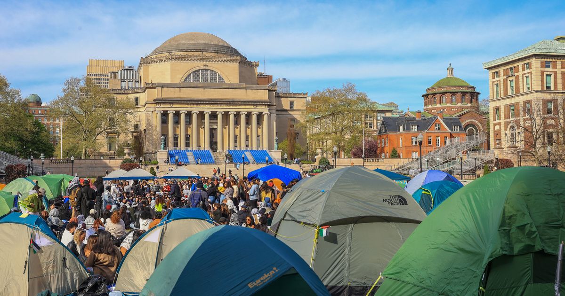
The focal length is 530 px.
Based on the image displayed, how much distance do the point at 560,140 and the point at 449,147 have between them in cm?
1565

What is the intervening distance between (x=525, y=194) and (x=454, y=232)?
1123mm

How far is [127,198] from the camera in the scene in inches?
930

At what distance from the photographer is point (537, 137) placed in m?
54.8

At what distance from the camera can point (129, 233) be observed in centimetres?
1334

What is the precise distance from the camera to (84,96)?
230 ft

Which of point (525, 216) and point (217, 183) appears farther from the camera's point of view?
point (217, 183)

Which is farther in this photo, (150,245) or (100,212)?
(100,212)

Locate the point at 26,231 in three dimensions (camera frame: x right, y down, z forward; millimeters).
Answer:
(-4924, 1605, 10148)

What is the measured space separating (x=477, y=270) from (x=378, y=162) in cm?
6511

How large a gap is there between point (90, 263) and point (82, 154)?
6259 centimetres

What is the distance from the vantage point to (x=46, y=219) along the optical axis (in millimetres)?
16359

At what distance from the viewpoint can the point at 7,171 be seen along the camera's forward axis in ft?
150

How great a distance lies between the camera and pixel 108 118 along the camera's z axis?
236 feet

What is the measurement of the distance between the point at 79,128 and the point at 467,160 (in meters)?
49.6

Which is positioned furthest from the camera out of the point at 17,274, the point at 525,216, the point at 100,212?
the point at 100,212

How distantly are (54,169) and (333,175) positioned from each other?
56.7 m

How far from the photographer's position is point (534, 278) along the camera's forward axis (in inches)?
289

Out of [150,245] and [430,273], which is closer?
[430,273]

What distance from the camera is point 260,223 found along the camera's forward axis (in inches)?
583

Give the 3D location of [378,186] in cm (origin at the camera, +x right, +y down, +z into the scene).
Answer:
(214, 86, 1176)

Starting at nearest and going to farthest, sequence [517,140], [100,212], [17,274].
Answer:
1. [17,274]
2. [100,212]
3. [517,140]

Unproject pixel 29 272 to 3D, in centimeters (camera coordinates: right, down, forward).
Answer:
(-477, 235, 998)
